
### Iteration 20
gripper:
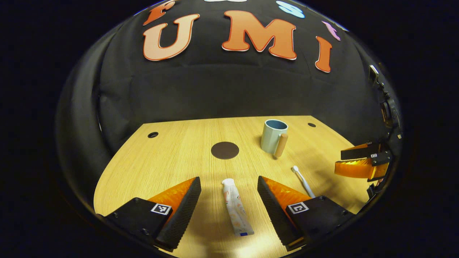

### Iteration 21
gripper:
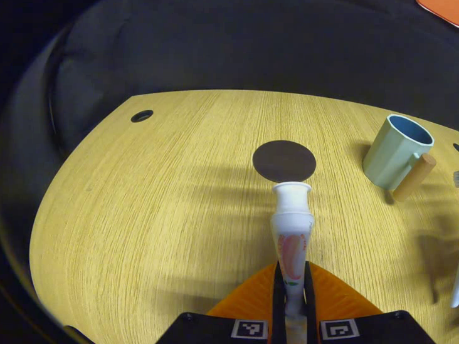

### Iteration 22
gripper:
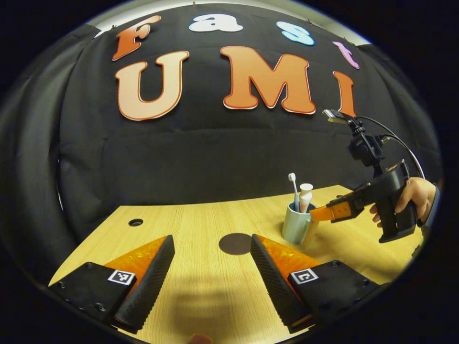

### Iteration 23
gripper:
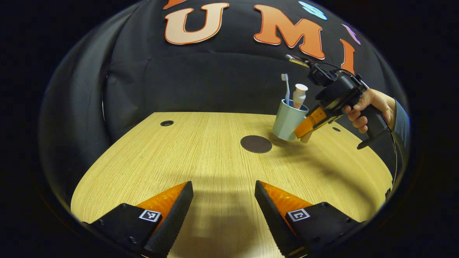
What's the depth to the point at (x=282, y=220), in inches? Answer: It's 2.5 inches away.
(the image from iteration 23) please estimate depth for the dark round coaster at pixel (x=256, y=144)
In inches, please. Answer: 14.8 inches or so.
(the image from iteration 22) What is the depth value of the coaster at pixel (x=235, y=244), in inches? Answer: It's roughly 13.2 inches from the lens.
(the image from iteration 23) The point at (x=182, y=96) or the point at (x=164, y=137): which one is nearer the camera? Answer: The point at (x=164, y=137) is closer to the camera.
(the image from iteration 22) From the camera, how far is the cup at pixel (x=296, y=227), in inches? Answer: Roughly 12.6 inches.
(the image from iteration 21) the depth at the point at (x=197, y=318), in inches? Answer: Approximately 2.7 inches.
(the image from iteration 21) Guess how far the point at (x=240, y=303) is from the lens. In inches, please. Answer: I'd estimate 3.4 inches.
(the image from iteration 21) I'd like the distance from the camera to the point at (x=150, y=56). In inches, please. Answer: 19.1 inches or so.
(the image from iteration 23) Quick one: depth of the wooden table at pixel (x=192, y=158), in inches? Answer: Close to 12.0 inches.
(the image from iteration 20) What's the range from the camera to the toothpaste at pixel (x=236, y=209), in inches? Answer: 6.8 inches.
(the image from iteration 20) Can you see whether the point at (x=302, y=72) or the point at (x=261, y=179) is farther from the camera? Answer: the point at (x=302, y=72)
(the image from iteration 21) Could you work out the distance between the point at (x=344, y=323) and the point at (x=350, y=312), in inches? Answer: Straight line: 0.6 inches.
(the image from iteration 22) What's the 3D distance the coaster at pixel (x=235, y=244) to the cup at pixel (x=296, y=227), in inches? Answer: The distance is about 6.0 inches.
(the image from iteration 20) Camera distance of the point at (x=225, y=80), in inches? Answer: Looks like 20.4 inches.
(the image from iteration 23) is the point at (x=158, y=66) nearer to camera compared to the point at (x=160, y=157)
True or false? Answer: false
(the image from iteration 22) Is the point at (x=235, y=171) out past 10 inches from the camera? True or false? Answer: true
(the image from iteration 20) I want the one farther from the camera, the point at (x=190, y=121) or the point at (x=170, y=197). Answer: That would be the point at (x=190, y=121).
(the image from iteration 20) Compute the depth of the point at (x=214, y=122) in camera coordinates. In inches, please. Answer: Roughly 23.5 inches.
